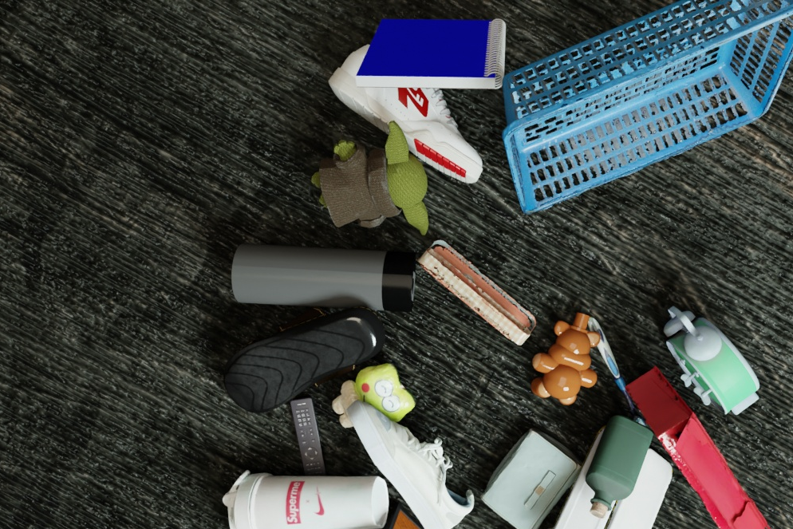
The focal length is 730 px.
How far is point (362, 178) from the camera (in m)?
0.947
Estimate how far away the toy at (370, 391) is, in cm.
103.7
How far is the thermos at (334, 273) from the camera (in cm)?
100.6
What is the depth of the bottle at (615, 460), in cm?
97.3
